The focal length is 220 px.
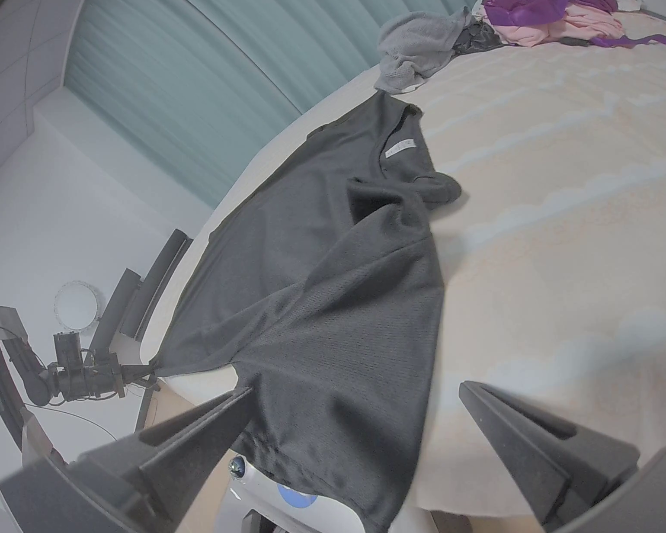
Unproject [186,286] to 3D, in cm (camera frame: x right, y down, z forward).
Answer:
(-37.0, 4.5, 51.1)

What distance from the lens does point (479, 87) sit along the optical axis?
192 millimetres

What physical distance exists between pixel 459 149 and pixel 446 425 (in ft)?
0.64

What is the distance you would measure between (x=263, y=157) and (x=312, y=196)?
34.74 inches

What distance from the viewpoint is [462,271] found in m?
0.10

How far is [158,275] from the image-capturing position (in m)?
1.89

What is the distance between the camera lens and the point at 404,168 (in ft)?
0.60

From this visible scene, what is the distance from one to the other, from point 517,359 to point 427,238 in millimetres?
71

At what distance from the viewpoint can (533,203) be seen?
9.3 centimetres

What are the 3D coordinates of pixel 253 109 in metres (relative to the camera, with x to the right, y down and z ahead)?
(-0.642, -1.237, 1.533)

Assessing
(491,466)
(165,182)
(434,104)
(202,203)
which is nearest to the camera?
(491,466)

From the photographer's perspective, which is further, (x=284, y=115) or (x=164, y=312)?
(x=284, y=115)

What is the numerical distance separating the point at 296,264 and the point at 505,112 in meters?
0.24

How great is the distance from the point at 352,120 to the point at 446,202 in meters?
0.27

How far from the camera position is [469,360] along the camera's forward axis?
7.9cm

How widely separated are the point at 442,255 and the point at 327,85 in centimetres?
172.6

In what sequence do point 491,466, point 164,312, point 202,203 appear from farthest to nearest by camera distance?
1. point 202,203
2. point 164,312
3. point 491,466

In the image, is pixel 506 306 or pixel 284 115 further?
pixel 284 115

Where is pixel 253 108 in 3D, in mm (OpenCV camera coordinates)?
(-642, -1241, 1522)

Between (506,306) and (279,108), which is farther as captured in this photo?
(279,108)

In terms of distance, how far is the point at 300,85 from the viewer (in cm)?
133.7

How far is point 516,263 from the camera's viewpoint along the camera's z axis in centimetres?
8.6

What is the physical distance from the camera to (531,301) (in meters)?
0.07
